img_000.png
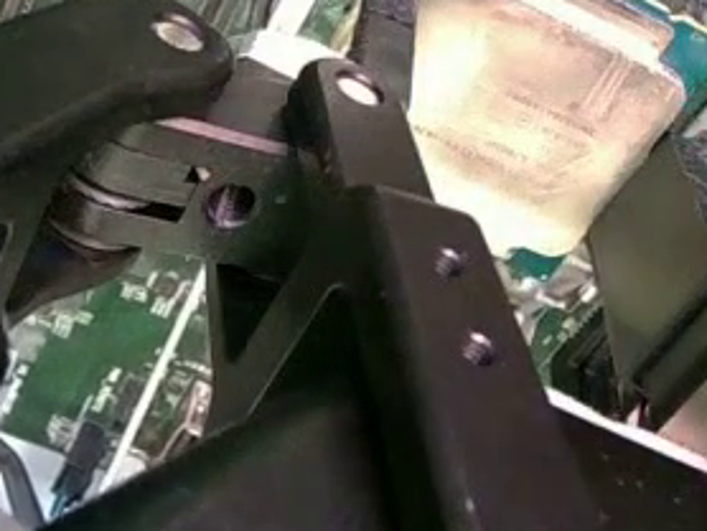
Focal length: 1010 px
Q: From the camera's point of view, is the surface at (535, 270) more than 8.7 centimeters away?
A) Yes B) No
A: A)
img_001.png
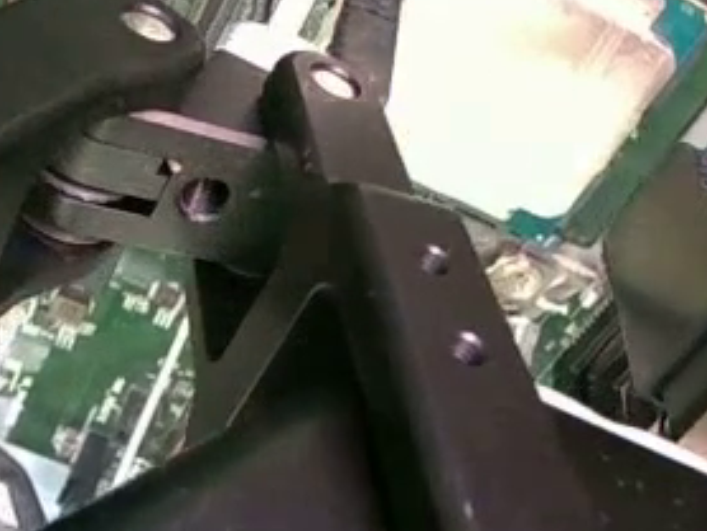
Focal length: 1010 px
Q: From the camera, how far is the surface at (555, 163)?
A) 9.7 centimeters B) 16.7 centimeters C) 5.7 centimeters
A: B)
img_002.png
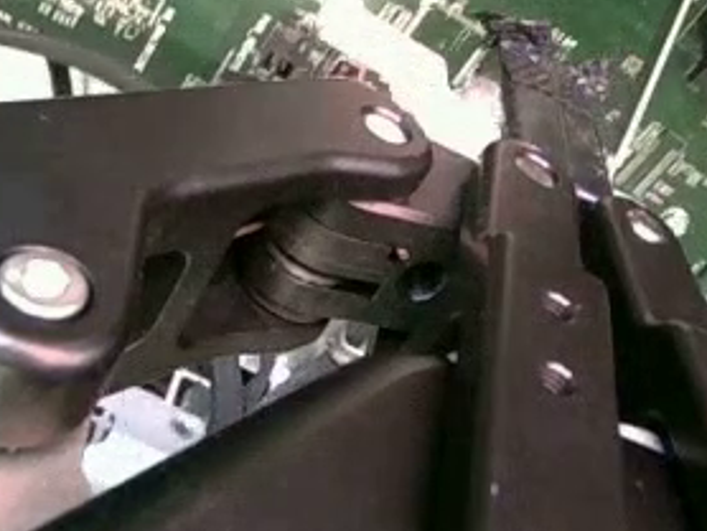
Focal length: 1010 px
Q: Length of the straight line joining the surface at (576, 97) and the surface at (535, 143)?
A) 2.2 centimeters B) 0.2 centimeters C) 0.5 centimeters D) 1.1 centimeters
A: A)
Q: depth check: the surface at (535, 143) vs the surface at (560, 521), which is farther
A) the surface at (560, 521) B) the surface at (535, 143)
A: B)
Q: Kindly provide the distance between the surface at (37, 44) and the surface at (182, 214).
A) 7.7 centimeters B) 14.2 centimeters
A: B)
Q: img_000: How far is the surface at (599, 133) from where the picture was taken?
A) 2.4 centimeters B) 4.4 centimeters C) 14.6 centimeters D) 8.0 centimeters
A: C)
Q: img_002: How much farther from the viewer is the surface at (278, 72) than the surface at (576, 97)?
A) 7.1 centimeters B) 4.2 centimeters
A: A)
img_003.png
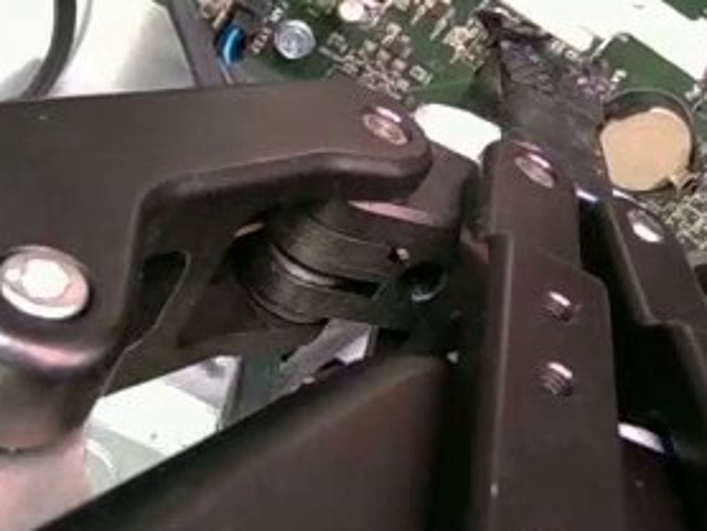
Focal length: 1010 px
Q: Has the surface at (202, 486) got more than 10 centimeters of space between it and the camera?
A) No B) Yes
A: A)
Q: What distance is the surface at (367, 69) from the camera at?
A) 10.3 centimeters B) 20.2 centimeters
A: B)
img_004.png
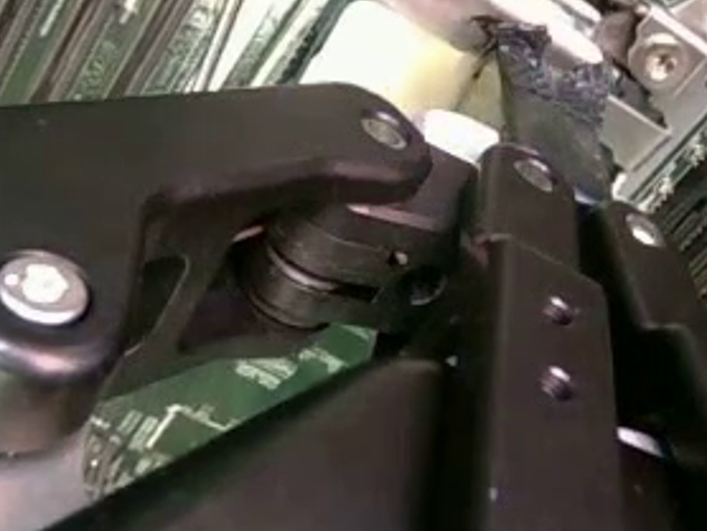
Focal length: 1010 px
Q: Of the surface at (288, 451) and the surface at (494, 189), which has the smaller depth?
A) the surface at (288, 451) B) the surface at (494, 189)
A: A)
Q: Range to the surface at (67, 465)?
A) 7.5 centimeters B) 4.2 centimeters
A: A)
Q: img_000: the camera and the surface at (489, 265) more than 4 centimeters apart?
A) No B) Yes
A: B)
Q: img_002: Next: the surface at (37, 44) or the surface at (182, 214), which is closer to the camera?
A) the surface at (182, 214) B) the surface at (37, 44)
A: A)
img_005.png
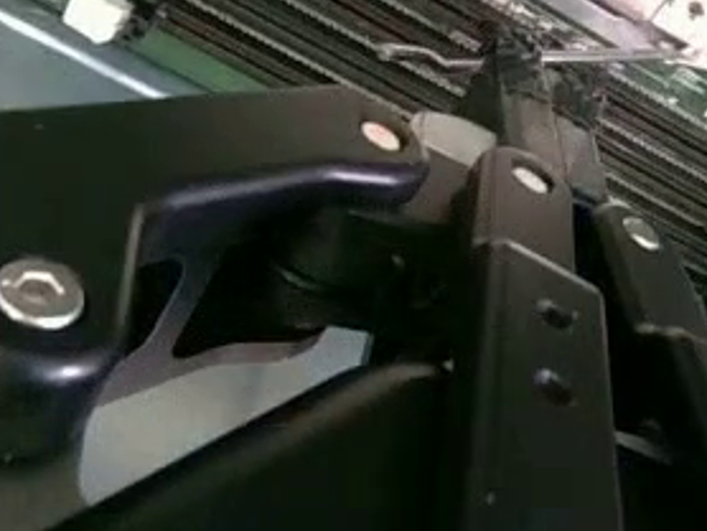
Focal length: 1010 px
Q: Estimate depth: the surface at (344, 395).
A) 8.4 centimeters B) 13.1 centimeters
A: A)
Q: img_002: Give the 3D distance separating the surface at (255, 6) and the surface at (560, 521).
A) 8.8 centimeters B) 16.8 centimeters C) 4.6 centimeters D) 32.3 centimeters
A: B)
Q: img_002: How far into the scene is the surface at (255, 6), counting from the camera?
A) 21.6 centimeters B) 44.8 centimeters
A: A)
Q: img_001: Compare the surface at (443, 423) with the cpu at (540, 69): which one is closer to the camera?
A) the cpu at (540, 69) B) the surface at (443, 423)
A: B)
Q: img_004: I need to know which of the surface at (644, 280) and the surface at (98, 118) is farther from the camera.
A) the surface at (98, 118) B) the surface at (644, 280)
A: B)
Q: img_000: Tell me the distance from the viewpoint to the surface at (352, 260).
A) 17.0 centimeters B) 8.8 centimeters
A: B)
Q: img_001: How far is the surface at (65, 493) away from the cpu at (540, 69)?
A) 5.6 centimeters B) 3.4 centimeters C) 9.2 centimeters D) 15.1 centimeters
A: D)
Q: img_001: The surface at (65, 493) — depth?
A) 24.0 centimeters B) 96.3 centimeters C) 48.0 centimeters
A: A)
